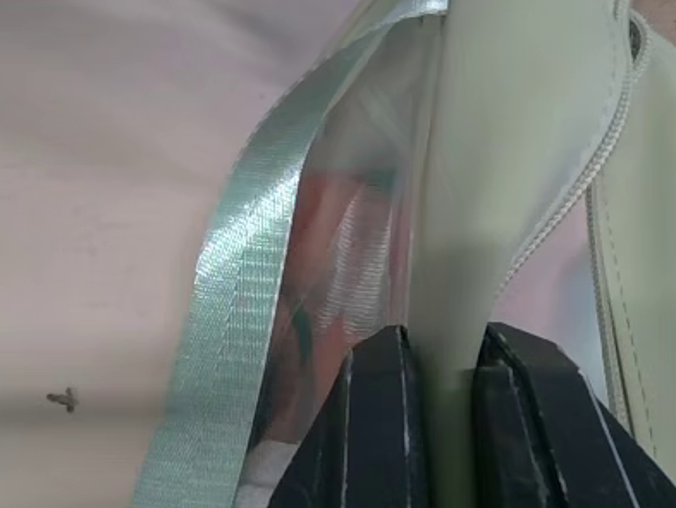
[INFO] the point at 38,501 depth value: 185 mm.
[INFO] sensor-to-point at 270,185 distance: 139 mm.
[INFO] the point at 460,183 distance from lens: 98 mm.
